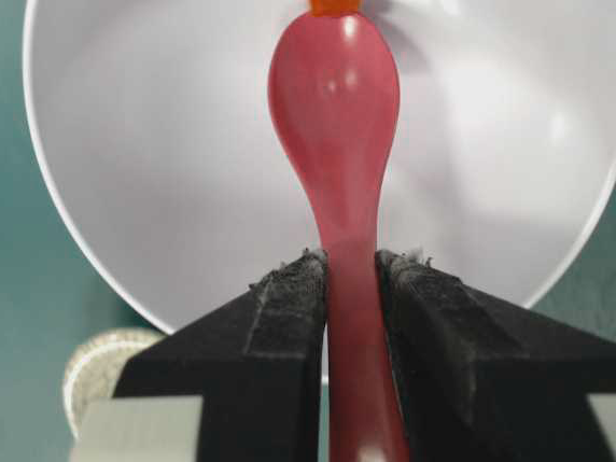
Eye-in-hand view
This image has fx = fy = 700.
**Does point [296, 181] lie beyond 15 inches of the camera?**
No.

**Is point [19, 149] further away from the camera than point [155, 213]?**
Yes.

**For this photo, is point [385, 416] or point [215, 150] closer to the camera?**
Point [385, 416].

